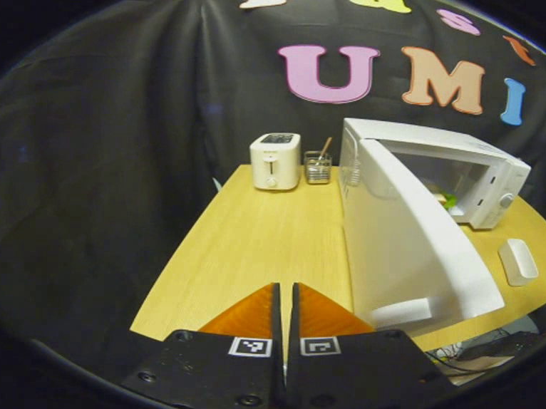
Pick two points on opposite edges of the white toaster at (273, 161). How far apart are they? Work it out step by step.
Real size ~ 12.5 cm
Edge pixels: (251, 162), (299, 160)
Size in the image = sqrt((299 - 251)**2 + (162 - 160)**2) = 48 px
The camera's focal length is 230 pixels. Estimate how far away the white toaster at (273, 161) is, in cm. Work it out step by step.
Depth = focal length * real size / size in the image = 230 * 12.5 / 48 = 59.9 cm
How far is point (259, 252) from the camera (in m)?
0.416
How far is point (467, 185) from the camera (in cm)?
40.6
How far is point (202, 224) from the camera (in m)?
0.492
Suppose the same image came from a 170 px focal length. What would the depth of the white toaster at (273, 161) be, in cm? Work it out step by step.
Depth = focal length * real size / size in the image = 170 * 12.5 / 48 = 44.3 cm
